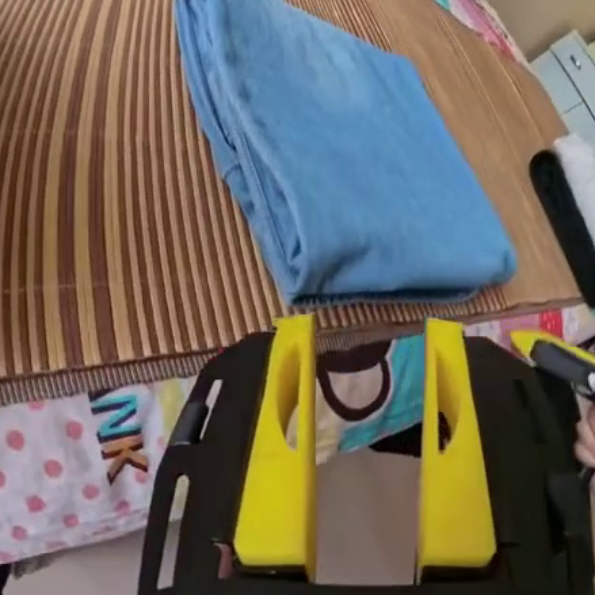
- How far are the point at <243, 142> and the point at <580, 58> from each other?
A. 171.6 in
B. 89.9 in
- B
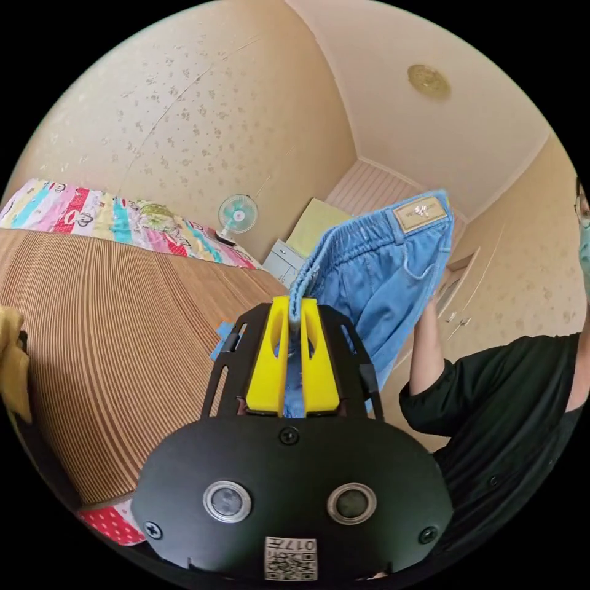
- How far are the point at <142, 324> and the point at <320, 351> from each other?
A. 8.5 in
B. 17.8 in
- B
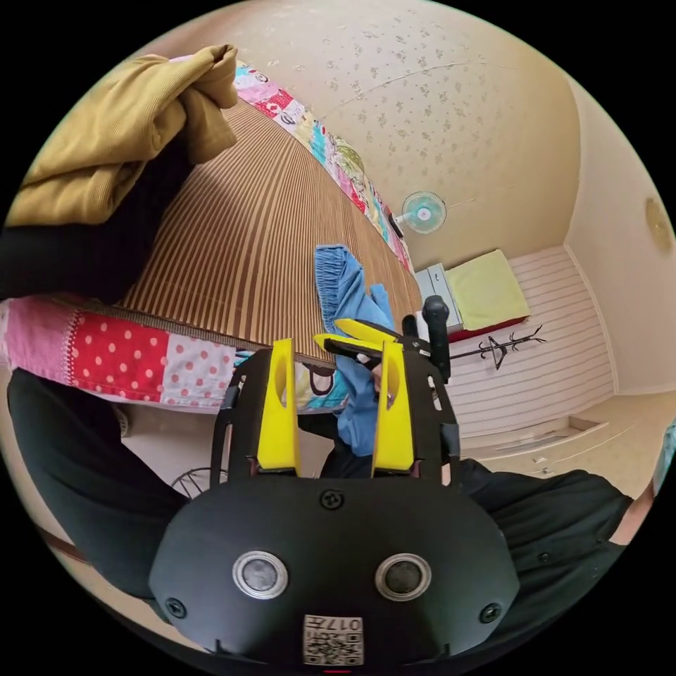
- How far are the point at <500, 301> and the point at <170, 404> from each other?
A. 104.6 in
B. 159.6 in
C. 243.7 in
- A
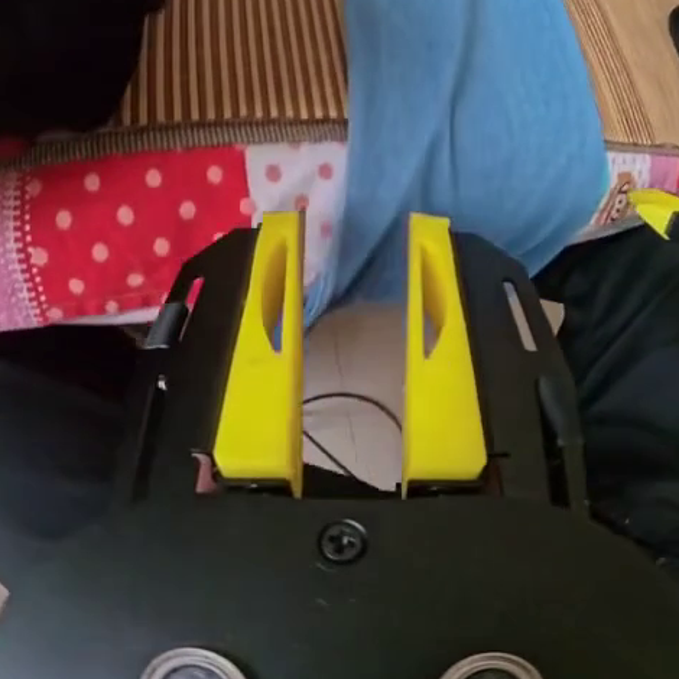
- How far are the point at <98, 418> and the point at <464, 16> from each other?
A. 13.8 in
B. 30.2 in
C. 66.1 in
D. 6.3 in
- A
